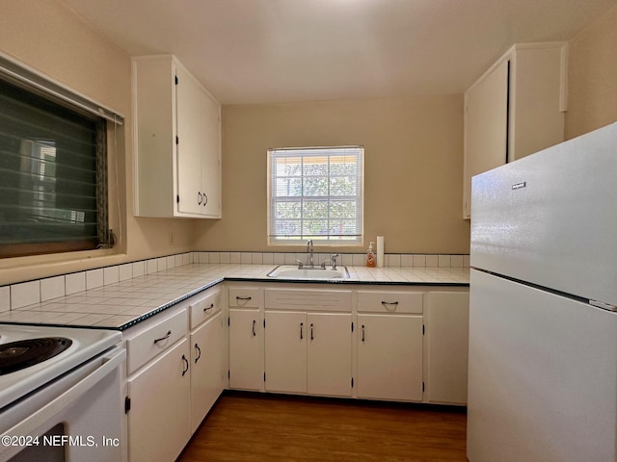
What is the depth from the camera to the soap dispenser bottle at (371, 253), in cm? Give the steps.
Edges: (371, 242), (371, 267)
True span parallel to the image plane ≈ 22.6 cm
Span in the image = 267 - 242 = 25 px
Focal length ≈ 280 px
Distance = focal length * true span / span in the image = 280 * 22.6 / 25 = 253.1 cm
